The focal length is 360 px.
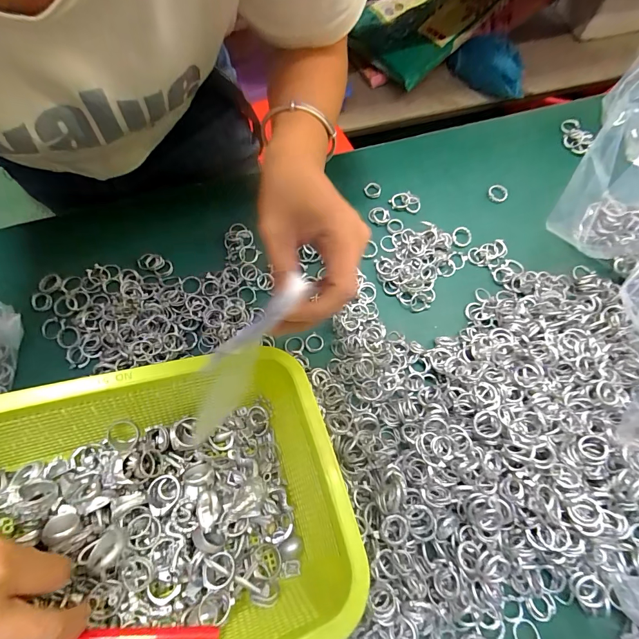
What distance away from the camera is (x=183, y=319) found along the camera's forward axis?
0.394m

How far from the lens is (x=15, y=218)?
51.03 inches

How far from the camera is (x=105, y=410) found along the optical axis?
0.265 m

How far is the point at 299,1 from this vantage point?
25.1 cm

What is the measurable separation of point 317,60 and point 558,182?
1.237 ft

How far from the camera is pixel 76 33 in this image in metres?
0.203

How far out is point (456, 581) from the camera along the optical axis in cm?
30.4

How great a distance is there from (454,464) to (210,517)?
218 millimetres

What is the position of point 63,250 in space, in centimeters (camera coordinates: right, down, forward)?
(-31.1, -8.3, 43.9)

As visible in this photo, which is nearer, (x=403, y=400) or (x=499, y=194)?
(x=403, y=400)

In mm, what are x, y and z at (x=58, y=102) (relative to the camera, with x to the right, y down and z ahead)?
(-168, -140, 233)

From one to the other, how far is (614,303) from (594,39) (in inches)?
59.15

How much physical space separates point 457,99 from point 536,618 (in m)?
1.375

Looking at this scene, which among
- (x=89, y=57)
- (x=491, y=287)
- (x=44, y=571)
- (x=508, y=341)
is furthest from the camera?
(x=491, y=287)

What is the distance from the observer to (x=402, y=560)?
0.312m

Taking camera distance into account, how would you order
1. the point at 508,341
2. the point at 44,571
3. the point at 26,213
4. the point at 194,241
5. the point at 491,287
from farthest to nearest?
1. the point at 26,213
2. the point at 194,241
3. the point at 491,287
4. the point at 508,341
5. the point at 44,571

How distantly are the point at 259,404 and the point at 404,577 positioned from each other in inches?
7.33

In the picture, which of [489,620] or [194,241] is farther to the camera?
[194,241]

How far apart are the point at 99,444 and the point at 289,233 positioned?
0.224 m

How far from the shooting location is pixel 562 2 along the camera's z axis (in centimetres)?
124.4

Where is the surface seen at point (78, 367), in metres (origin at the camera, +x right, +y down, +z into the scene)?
(-0.253, 0.050, 0.380)

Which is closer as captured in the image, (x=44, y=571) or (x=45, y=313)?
(x=44, y=571)

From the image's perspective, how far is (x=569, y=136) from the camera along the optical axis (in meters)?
0.495
